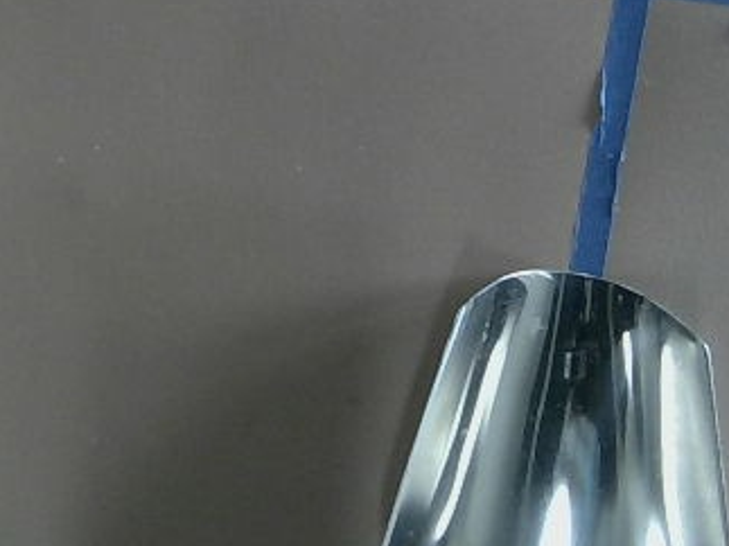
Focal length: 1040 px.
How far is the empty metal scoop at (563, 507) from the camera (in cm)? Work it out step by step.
Physical size ≈ 9.2 cm
Endpoints: (393, 507), (725, 507)
Size in pixels = 725 − 393 = 332 px
Depth = focal length × physical size / size in pixels = 1040 × 9.2 / 332 = 28.8 cm
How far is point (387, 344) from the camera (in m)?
0.315
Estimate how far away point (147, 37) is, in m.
0.320
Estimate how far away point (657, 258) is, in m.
0.306
